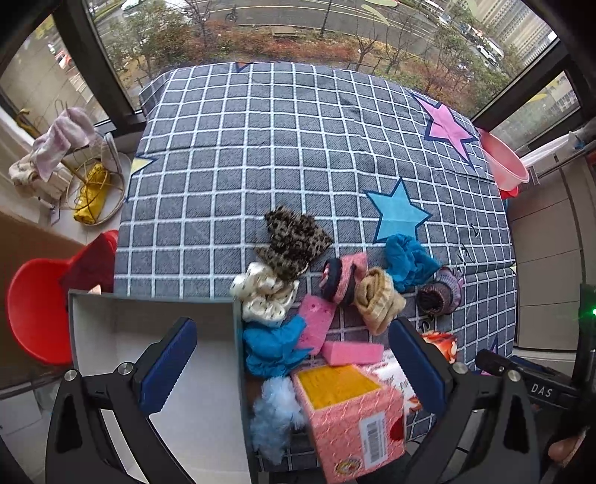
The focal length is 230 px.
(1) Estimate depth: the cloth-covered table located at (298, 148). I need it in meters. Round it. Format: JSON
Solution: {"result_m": 0.33}
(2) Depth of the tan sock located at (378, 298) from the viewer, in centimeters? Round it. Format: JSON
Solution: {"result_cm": 25}
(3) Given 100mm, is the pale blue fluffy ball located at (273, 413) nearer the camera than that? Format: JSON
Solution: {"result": false}
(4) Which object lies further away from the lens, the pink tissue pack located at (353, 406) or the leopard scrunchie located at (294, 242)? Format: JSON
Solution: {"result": "leopard scrunchie"}
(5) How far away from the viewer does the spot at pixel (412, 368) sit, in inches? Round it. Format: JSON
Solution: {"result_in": 3}
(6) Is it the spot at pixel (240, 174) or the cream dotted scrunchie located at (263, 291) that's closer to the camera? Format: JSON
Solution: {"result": "cream dotted scrunchie located at (263, 291)"}
